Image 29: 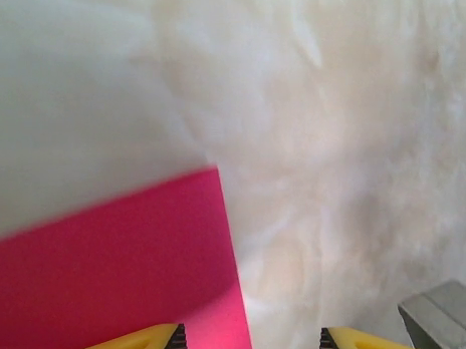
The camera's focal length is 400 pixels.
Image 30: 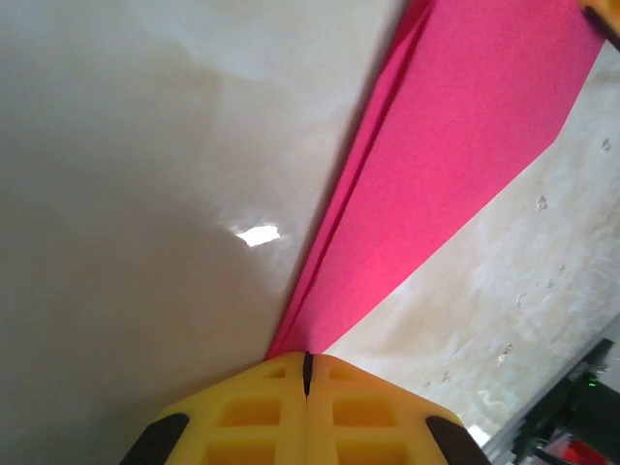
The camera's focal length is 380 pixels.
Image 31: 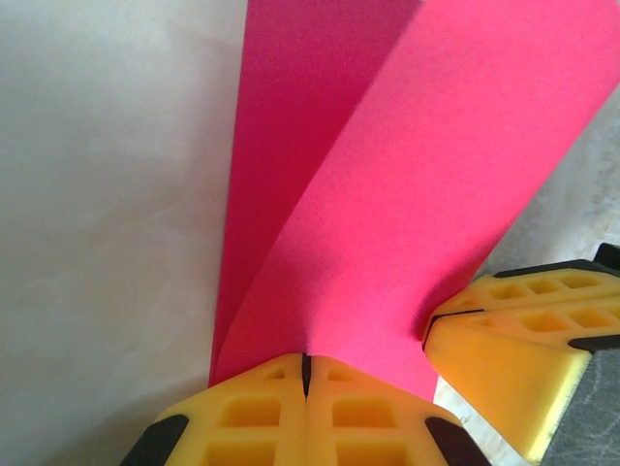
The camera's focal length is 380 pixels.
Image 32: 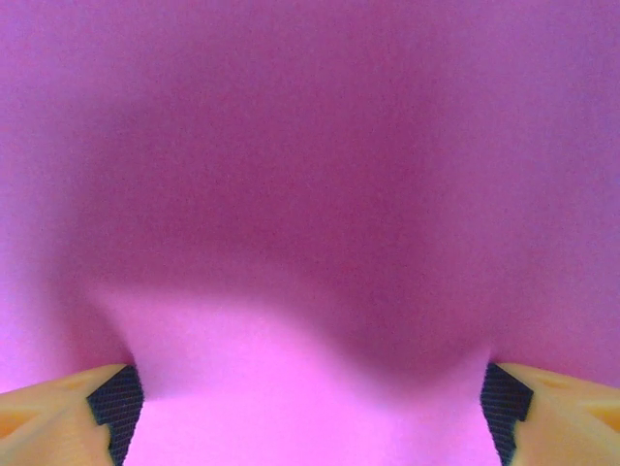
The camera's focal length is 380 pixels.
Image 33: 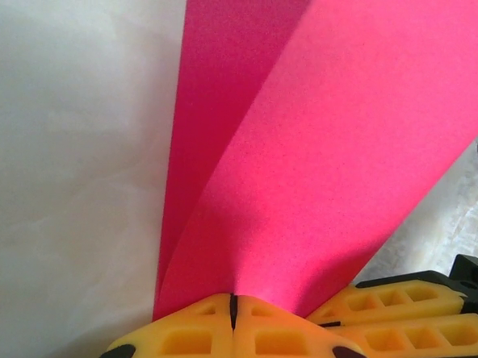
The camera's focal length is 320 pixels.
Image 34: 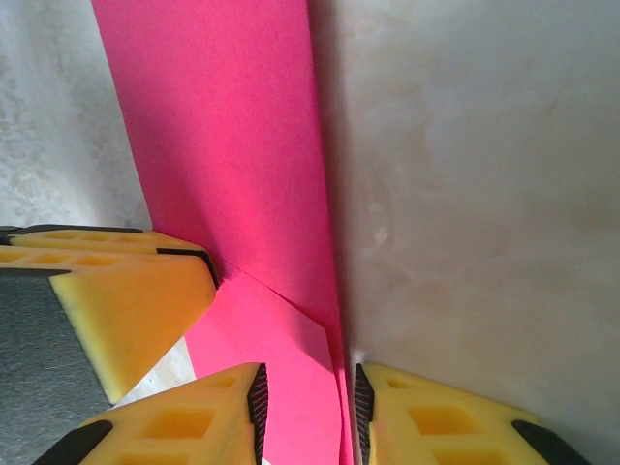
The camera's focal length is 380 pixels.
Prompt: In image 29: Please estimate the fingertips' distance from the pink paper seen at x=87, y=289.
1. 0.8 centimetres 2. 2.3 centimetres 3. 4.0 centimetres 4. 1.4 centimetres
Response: 3

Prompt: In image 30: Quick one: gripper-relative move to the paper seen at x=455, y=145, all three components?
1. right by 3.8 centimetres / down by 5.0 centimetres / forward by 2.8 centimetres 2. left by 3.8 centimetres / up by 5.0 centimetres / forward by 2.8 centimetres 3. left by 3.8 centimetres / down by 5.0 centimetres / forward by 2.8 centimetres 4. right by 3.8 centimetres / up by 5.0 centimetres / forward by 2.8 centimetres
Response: 4

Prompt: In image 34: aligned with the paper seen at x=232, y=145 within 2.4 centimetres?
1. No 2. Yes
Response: 1

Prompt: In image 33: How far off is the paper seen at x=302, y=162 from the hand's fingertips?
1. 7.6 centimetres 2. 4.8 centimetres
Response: 2

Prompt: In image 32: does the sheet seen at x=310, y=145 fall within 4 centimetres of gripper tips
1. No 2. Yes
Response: 1

